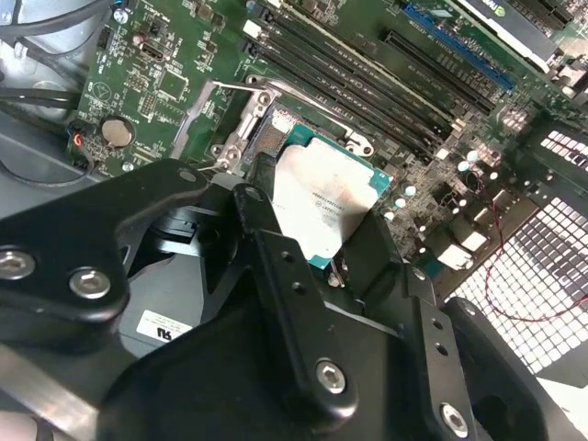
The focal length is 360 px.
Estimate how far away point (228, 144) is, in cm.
25.6
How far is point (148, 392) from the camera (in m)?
0.05
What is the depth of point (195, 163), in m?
0.27
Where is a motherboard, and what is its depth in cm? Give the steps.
Position in the image: (413, 96)
Edges: (74, 129), (524, 129)
Size in the image = 524 - 74 = 450 px
True size ≈ 31.7 cm
Depth = focal length * true size / size in the image = 360 * 31.7 / 450 = 25.4 cm
